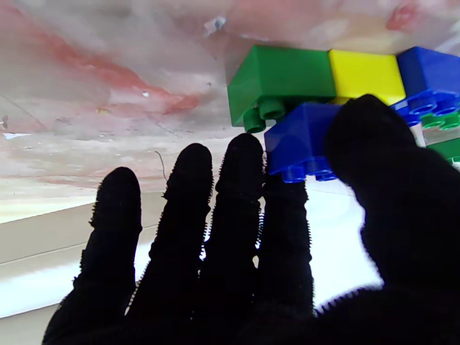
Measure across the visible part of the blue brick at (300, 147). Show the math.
Physical size ~ 3.0 cm
Edge pixels: (299, 181), (303, 103)
Size in the image = sqrt((303 - 299)**2 + (181 - 103)**2) = 78 px
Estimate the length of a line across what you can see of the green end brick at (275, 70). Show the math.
Physical size ~ 2.5 cm
Edge pixels: (270, 47), (285, 114)
Size in the image = sqrt((285 - 270)**2 + (114 - 47)**2) = 69 px
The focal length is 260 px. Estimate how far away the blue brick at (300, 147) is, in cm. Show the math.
Distance = focal length * physical size / size in the image = 260 * 3.0 / 78 = 10.0 cm
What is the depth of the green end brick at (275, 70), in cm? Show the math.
Distance = focal length * physical size / size in the image = 260 * 2.5 / 69 = 9.4 cm
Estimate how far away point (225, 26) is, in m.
0.084
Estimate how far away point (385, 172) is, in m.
0.063
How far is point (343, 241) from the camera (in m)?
0.557
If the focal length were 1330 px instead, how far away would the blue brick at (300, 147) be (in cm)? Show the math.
Distance = focal length * physical size / size in the image = 1330 * 3.0 / 78 = 51.2 cm
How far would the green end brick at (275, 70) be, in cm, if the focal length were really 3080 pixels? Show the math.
Distance = focal length * physical size / size in the image = 3080 * 2.5 / 69 = 111.6 cm
